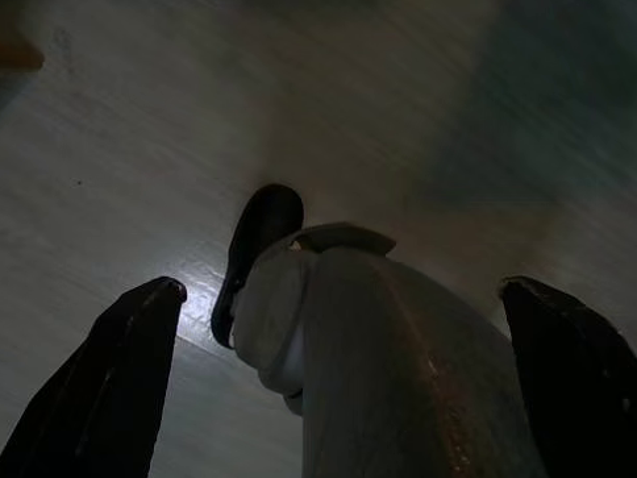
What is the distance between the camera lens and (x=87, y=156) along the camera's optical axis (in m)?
0.532

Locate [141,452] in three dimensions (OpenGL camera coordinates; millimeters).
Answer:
(-29, -35, -86)

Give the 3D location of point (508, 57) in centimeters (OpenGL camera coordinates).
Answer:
(20.8, 19.9, -59.1)

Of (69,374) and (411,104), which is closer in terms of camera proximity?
(69,374)

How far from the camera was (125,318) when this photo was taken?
86 mm

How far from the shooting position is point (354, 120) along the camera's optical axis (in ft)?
1.875

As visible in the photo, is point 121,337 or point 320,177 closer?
point 121,337

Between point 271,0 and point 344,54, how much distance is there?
0.090 m

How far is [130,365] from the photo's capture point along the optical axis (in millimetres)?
82

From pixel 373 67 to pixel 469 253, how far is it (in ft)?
0.771

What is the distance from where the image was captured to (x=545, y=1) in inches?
23.20

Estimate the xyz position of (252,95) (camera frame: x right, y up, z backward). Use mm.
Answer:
(-68, 147, -549)

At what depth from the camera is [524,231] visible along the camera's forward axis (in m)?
0.631

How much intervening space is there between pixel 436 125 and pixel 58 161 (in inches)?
15.52

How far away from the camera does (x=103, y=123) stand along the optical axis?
1.735 feet

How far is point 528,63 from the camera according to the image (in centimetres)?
59.7

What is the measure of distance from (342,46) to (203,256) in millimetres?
263

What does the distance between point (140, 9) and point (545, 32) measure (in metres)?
0.430

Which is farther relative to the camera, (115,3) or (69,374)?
(115,3)

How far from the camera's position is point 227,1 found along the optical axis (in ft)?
1.739

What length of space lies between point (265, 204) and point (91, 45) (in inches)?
8.97
